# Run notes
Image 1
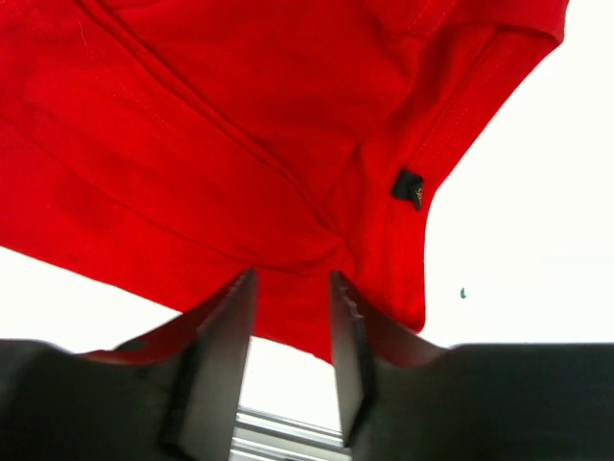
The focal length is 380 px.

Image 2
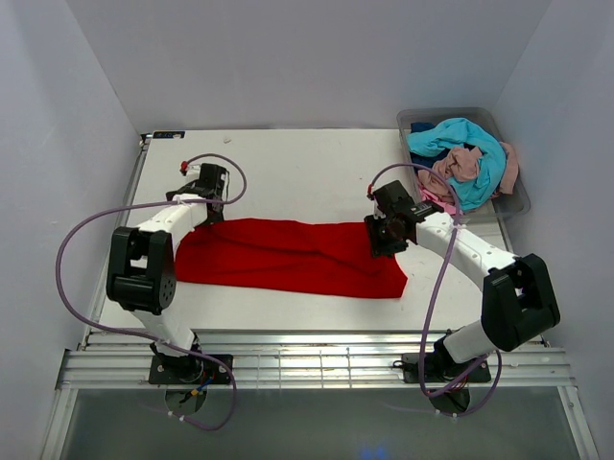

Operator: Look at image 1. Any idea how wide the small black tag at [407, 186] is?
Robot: About 1.6 centimeters.
